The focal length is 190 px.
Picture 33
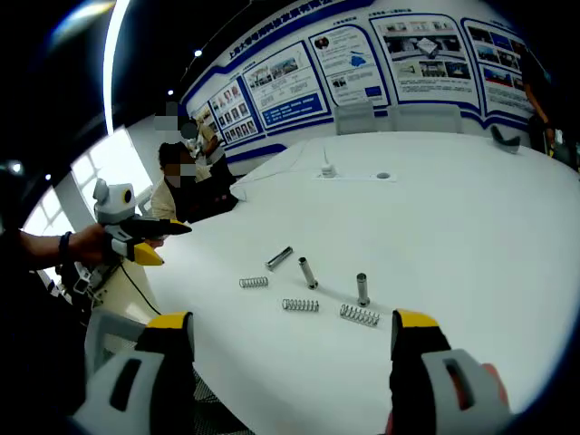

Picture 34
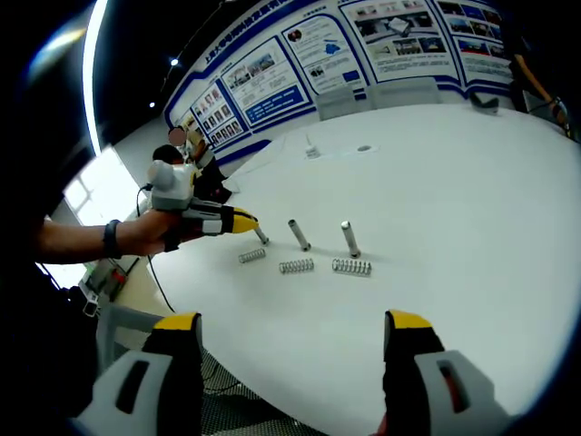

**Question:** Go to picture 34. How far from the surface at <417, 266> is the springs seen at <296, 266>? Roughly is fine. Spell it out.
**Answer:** one hundred sixty-nine millimetres

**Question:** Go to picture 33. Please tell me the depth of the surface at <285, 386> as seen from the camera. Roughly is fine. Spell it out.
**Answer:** one hundred sixty-one millimetres

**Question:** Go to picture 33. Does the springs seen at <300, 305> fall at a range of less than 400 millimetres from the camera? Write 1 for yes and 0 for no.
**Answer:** 1

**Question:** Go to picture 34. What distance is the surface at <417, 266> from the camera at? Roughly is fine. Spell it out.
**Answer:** one hundred ninety-four millimetres

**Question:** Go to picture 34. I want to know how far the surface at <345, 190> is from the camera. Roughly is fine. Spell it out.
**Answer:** three hundred seventy-eight millimetres

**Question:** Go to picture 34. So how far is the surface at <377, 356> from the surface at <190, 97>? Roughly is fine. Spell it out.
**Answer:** four thousand one hundred twenty-eight millimetres

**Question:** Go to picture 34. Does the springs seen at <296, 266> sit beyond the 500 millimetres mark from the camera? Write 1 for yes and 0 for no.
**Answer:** 0

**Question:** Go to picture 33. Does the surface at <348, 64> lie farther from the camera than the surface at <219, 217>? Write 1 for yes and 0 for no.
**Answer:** 1

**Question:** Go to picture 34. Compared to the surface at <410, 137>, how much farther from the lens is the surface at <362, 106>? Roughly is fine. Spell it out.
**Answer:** one thousand three hundred twenty millimetres

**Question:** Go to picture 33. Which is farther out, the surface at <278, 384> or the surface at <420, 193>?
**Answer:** the surface at <420, 193>

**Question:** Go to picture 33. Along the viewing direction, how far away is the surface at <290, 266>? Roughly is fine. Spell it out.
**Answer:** three hundred twenty-six millimetres

